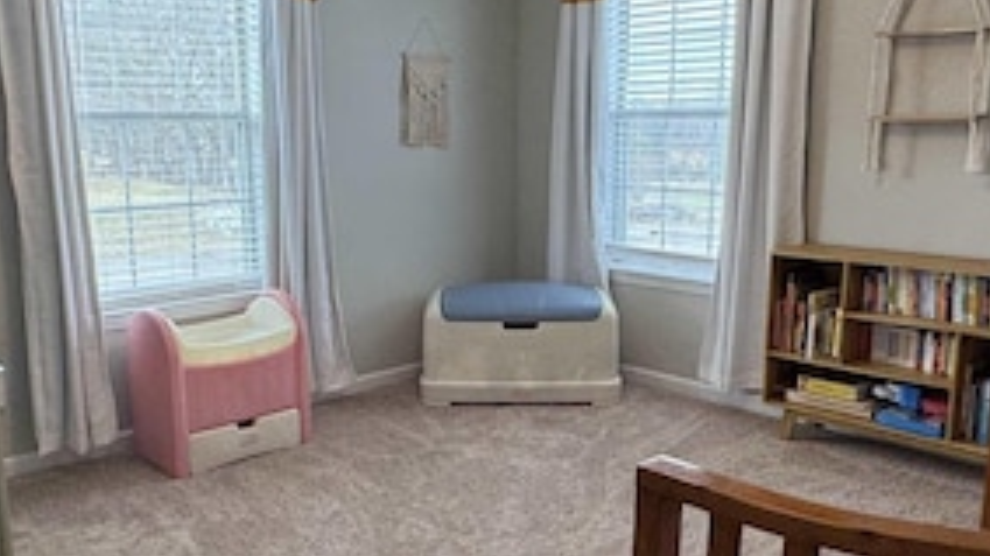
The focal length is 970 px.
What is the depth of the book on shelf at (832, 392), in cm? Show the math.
Endpoints: (795, 388), (865, 400)
Real span: about 27.2 cm
Apparent span = sqrt((865 - 795)^2 + (400 - 388)^2) = 71 px
Distance from the camera = focal length * real span / apparent span = 970 * 27.2 / 71 = 371.6 cm
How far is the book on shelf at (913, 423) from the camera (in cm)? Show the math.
Endpoints: (873, 417), (944, 432)
Real span: about 26.2 cm
Apparent span = sqrt((944 - 873)^2 + (432 - 417)^2) = 73 px
Distance from the camera = focal length * real span / apparent span = 970 * 26.2 / 73 = 348.1 cm
